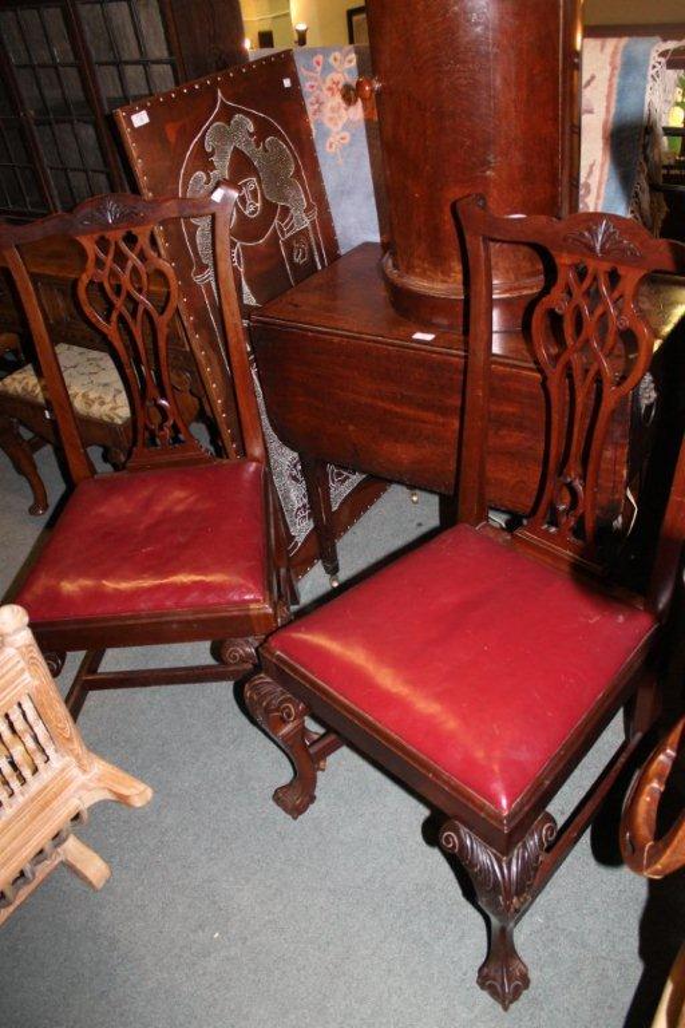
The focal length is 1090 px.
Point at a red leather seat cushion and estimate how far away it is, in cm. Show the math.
Location: (468, 656)
Edge pixels: (270, 637), (616, 672)
Apparent size = √((616 − 270)² + (672 − 637)²) = 348 px
True size ≈ 50.0 cm
Distance = focal length × true size ÷ apparent size = 1090 × 50.0 ÷ 348 = 156.6 cm
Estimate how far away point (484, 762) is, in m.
1.435
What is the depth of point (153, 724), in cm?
216.1
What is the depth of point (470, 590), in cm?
165.5
